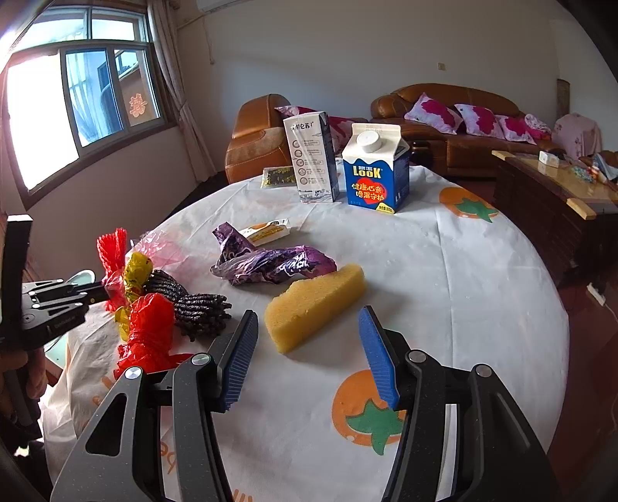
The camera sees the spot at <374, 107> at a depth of 209.8cm.
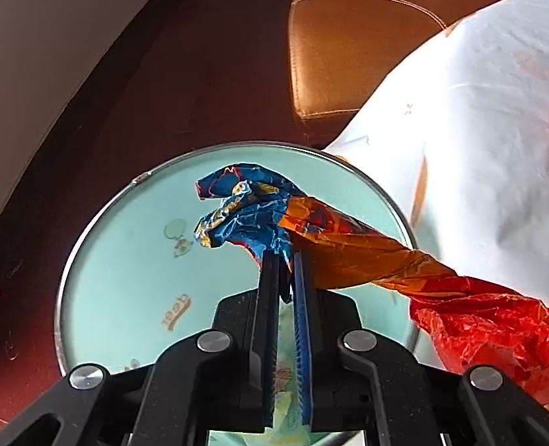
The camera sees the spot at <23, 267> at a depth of 104.8cm.
